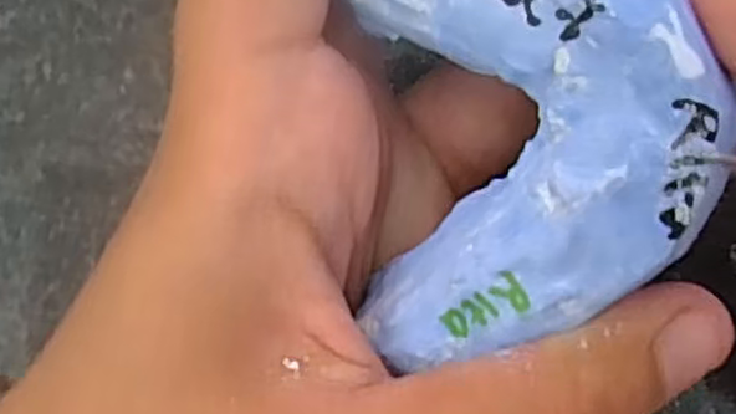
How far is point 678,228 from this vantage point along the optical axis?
0.341 ft

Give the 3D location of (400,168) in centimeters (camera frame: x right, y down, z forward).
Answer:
(0.5, -0.6, 13.6)

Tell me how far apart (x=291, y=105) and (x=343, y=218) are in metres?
0.017

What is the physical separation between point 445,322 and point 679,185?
1.37 inches

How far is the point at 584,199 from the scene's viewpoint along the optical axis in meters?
0.104

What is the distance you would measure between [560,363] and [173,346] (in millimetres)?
45

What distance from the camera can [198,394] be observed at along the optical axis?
112 millimetres

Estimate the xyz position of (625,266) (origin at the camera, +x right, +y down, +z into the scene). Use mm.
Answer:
(30, 7, 105)

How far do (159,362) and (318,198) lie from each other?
27mm

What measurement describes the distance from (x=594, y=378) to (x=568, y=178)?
0.077 feet

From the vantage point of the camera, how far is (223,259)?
109 millimetres

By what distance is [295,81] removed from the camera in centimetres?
11.5

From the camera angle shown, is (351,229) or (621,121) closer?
(621,121)

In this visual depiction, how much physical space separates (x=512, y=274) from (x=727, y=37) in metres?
0.038

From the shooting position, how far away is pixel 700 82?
101mm

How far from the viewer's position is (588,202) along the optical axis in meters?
0.104

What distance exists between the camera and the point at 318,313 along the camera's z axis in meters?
0.116

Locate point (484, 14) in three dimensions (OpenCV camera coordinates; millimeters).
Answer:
(14, -23, 110)

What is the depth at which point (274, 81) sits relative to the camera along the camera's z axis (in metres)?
0.114
